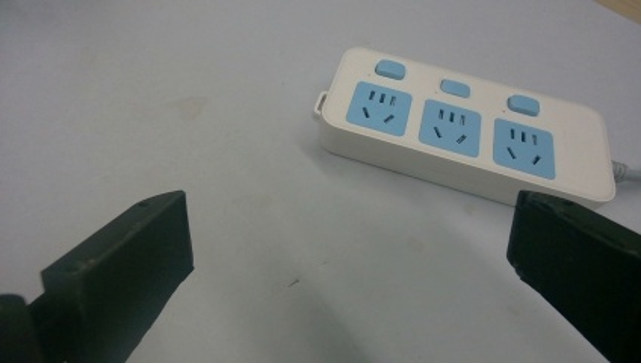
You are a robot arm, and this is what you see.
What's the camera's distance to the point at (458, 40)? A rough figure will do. 11in.
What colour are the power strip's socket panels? Light blue.
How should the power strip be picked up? Grip it by the sides of its casing, keeping clear of the sockets and without pulling on the cord.
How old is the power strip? I can't tell its age from the photo.
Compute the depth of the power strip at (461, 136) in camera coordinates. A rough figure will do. 7in.
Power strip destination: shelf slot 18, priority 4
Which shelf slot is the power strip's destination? Shelf slot 18.
